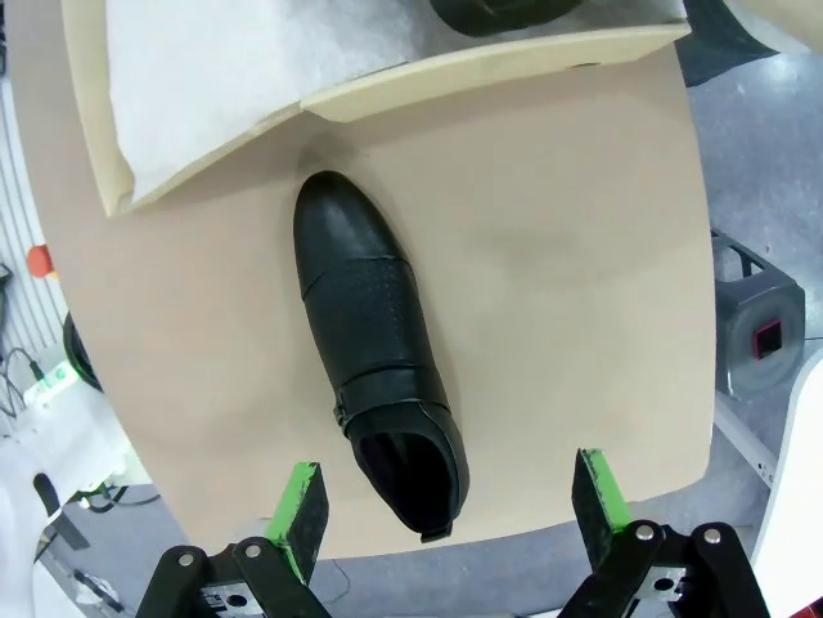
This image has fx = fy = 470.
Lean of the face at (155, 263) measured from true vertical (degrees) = 90
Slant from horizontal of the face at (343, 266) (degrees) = 17
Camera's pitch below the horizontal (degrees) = 72
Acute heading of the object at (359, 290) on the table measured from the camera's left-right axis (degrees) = 72
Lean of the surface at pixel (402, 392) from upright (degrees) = 45
